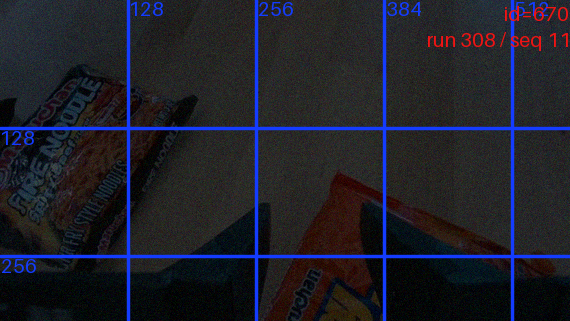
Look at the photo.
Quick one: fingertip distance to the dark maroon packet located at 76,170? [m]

0.167 metres

